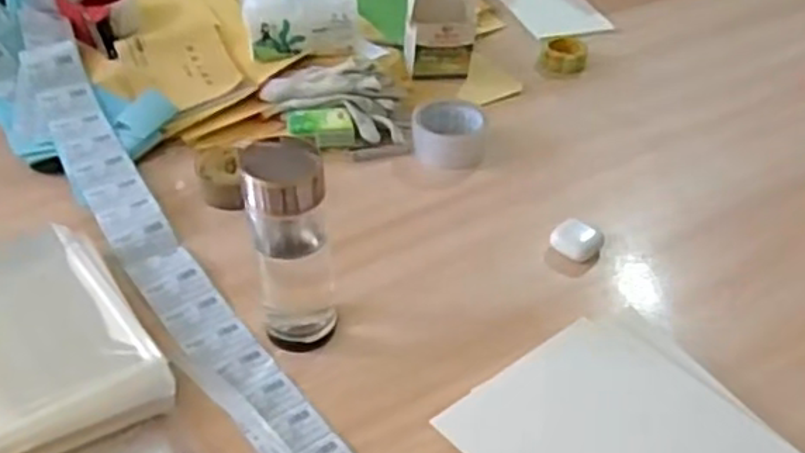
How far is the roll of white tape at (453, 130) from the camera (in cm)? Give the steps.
Edges: (411, 131), (485, 131)
Real span ≈ 8.8 cm
Span in the image = 485 − 411 = 74 px
Focal length ≈ 800 px
Distance = focal length × real span ÷ span in the image = 800 × 8.8 ÷ 74 = 95.1 cm
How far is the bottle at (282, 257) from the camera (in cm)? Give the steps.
Edges: (278, 137), (308, 350)
Real span ≈ 18.1 cm
Span in the image = √((308 − 278)² + (350 − 137)²) = 215 px
Distance = focal length × real span ÷ span in the image = 800 × 18.1 ÷ 215 = 67.3 cm
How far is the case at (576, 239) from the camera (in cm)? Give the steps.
Edges: (551, 231), (599, 256)
Real span ≈ 5.7 cm
Span in the image = √((599 − 551)² + (256 − 231)²) = 54 px
Distance = focal length × real span ÷ span in the image = 800 × 5.7 ÷ 54 = 84.4 cm
